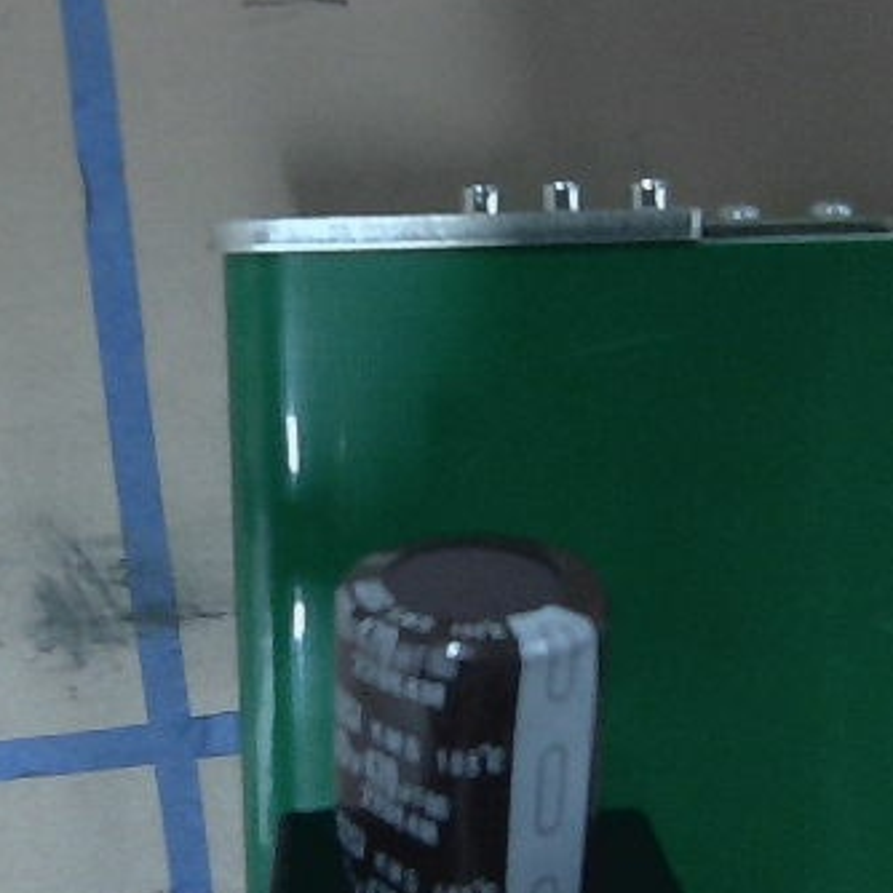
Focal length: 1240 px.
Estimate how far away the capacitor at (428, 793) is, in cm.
14.3
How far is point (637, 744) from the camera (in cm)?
22.1
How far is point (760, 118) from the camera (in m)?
0.272
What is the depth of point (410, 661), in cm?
13.2
